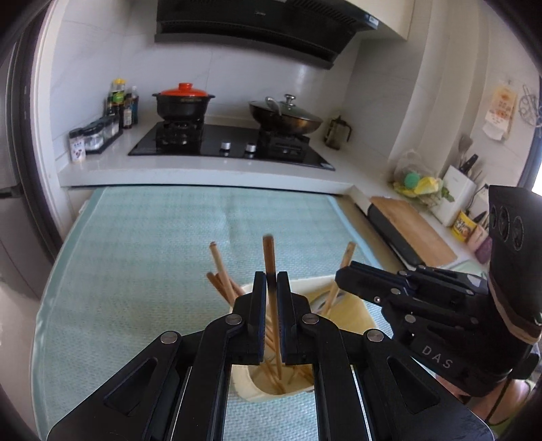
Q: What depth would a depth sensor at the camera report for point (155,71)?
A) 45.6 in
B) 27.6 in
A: B
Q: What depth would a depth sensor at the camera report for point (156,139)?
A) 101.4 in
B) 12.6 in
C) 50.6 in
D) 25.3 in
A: D
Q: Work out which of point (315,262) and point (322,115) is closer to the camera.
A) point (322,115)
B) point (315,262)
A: B
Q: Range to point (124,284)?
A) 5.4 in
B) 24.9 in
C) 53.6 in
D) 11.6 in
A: D
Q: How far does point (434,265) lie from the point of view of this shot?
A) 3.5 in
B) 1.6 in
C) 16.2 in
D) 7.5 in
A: C
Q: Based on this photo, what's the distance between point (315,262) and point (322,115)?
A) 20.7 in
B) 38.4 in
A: B
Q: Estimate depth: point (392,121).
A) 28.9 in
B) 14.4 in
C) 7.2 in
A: A
